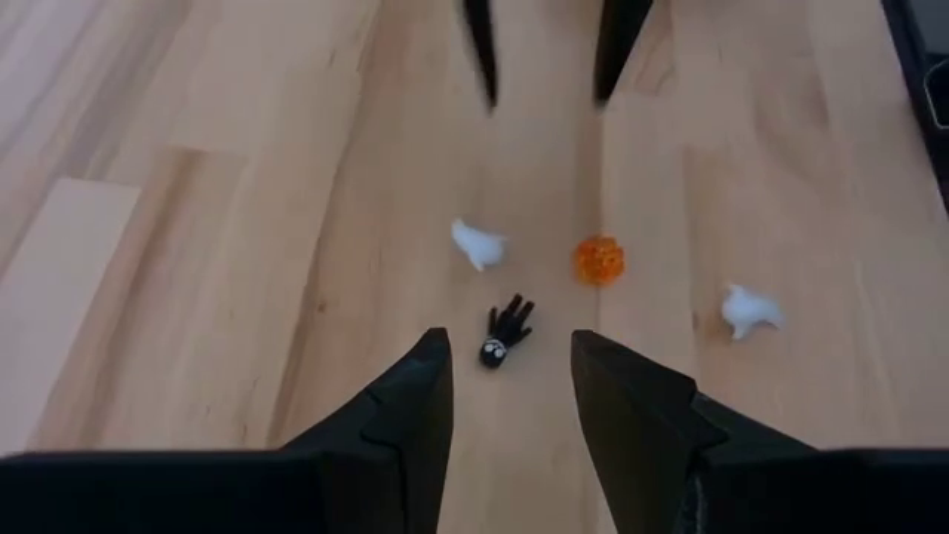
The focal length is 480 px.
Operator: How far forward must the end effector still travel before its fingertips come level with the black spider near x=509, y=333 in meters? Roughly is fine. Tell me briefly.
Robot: 0.10 m more.
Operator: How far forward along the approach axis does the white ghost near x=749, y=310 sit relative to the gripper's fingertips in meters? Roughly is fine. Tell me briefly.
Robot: Roughly 0.11 m.
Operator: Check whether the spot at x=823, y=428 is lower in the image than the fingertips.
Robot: Yes.
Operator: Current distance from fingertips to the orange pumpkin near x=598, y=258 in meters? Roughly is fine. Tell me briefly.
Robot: roughly 0.14 m
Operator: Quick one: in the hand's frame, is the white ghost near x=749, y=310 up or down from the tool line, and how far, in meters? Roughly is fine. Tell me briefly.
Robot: Move 0.04 m down.
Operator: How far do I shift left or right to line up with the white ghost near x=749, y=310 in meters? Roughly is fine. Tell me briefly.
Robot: From here, 0.12 m to the right.
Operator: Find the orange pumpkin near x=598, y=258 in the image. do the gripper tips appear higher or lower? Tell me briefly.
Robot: In the image, the gripper tips appear lower than the orange pumpkin near x=598, y=258.
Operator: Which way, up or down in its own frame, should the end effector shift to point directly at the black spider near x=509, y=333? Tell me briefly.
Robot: Go down.
